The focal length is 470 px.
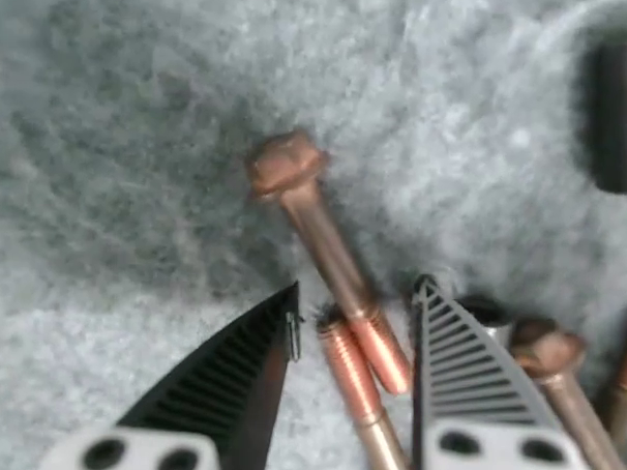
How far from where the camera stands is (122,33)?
0.10 metres

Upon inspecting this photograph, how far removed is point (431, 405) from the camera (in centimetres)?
8.1

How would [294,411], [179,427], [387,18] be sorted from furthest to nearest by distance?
1. [294,411]
2. [387,18]
3. [179,427]

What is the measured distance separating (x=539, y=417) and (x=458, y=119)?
67mm

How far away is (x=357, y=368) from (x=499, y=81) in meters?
0.08

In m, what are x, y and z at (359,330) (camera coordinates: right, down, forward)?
(0.011, 0.023, 0.115)

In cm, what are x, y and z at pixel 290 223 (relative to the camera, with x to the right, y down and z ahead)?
(-0.6, -0.3, 11.4)

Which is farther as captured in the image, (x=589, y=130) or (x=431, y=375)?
(x=589, y=130)

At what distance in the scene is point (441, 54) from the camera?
0.11 metres

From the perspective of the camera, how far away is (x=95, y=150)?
0.11 m

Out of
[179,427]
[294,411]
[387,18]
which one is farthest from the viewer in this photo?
[294,411]

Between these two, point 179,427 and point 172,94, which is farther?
point 172,94

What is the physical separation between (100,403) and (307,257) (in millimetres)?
67

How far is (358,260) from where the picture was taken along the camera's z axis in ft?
0.39

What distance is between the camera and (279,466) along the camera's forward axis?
13.1 centimetres

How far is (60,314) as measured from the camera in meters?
0.12

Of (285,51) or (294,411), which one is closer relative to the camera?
(285,51)

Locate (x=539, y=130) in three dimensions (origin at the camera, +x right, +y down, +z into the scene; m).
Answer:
(0.055, -0.025, 0.113)

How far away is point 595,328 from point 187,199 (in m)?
0.11

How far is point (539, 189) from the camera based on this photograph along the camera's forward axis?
0.382 feet

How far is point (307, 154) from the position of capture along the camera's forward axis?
0.327ft

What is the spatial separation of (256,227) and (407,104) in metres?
0.05

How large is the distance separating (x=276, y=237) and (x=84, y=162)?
0.05m
